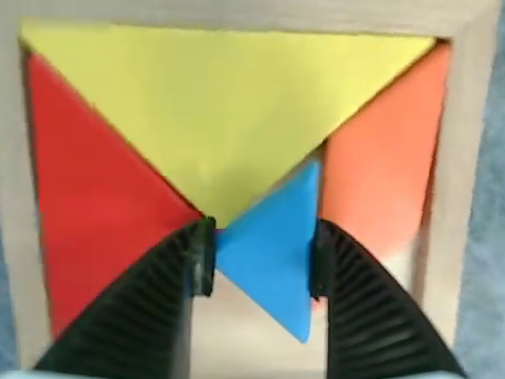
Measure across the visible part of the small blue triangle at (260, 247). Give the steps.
True size ~ 2.2 cm
Endpoints: (217, 245), (311, 251)
Size in the image = sqrt((311 - 217)**2 + (251 - 245)**2) = 94 px
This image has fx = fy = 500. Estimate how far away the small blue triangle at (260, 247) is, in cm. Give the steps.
Distance from the camera = focal length * true size / size in the image = 500 * 2.2 / 94 = 11.7 cm
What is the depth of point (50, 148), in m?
0.12
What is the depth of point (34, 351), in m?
0.14
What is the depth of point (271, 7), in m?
0.11
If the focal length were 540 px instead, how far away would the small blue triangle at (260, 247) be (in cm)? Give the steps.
Distance from the camera = focal length * true size / size in the image = 540 * 2.2 / 94 = 12.6 cm
